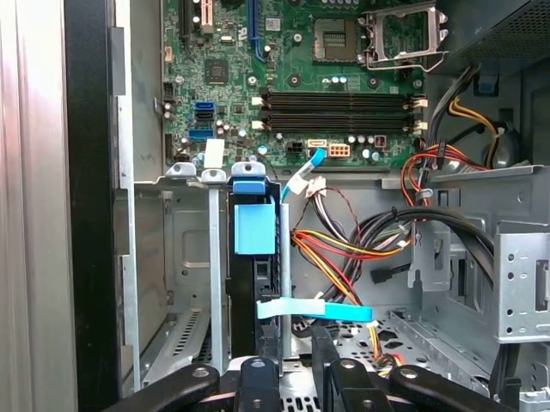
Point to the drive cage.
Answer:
[210, 282]

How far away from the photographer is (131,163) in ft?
0.539

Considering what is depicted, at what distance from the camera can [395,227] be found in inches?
13.00

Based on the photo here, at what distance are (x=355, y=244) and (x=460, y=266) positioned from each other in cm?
13.0

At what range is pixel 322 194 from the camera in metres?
0.316

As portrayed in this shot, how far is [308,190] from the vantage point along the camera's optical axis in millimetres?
324

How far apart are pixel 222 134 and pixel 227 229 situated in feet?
0.492

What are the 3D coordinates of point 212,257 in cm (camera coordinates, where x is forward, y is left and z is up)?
(18.2, 3.3, -2.5)

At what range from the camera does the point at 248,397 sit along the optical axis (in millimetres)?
90

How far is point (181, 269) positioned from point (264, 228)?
7.12 inches

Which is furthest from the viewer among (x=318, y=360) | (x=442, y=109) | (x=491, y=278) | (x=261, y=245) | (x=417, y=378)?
(x=442, y=109)

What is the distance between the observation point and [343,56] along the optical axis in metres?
0.320

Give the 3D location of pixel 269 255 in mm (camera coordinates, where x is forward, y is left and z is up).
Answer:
(184, 3, -24)

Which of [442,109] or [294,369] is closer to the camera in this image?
[294,369]

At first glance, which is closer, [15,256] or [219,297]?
[219,297]

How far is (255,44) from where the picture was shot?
0.301 m

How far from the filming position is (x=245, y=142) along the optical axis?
12.40 inches

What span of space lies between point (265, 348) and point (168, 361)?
11.0 centimetres
